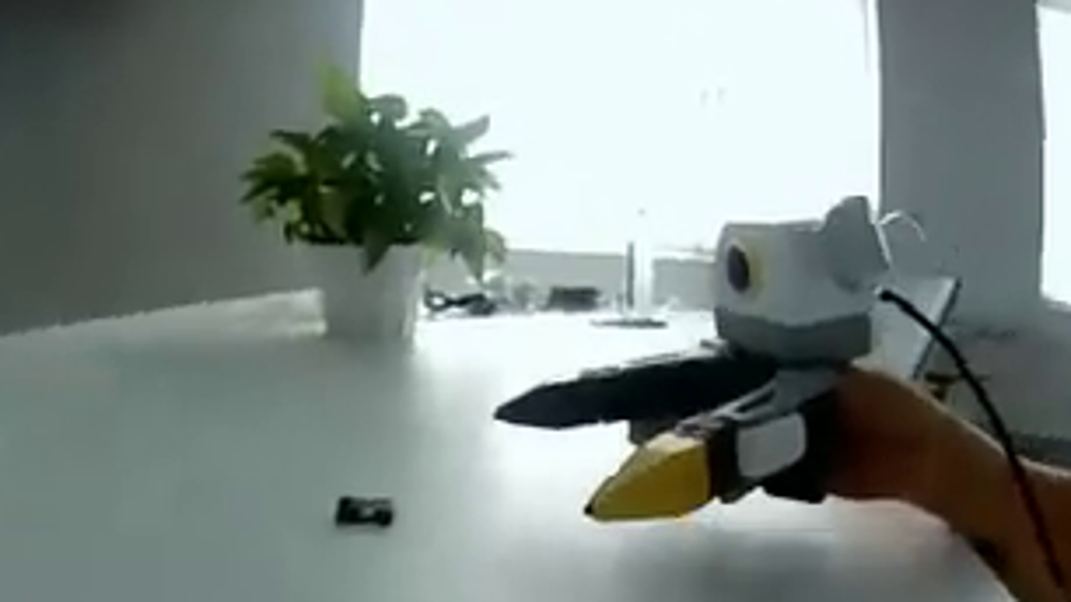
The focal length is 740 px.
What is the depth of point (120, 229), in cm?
265.6
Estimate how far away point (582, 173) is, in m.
2.360
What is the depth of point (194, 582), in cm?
27.2
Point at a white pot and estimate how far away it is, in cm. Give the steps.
Pixel: (369, 309)
Edges: (320, 295), (418, 295)
Apparent size = 418 − 320 = 98 px
Actual size ≈ 13.4 cm
Depth = focal length × actual size ÷ apparent size = 740 × 13.4 ÷ 98 = 101.2 cm
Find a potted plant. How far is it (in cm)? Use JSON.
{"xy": [386, 187], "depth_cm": 93.8}
